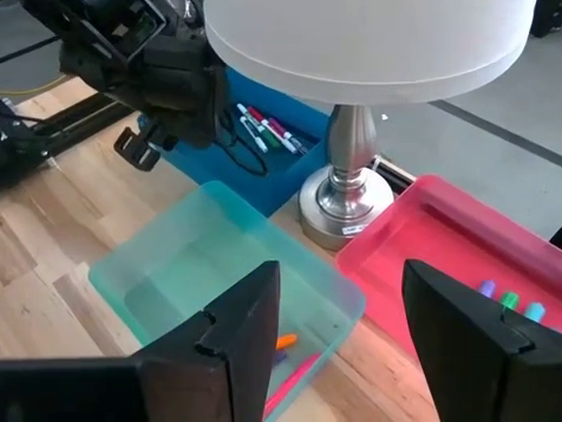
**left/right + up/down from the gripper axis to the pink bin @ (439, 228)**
It's 16.2 cm to the right and 14.6 cm down in the gripper's frame.

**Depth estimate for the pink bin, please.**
That's 50.6 cm.

